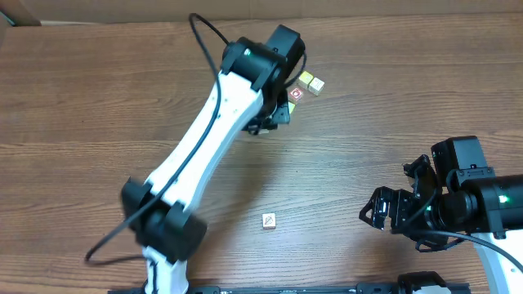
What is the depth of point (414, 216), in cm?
57.2
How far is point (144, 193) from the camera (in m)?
0.449
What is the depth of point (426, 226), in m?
0.554
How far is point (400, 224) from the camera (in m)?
0.571
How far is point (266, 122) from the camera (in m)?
0.669
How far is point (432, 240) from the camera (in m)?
0.585
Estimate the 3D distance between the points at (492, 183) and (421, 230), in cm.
16.1
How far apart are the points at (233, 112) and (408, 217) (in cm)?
32.3
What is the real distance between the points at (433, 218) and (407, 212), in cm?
4.8
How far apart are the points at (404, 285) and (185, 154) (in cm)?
50.4
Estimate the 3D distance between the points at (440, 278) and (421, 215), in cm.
20.9
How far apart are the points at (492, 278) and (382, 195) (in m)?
0.197
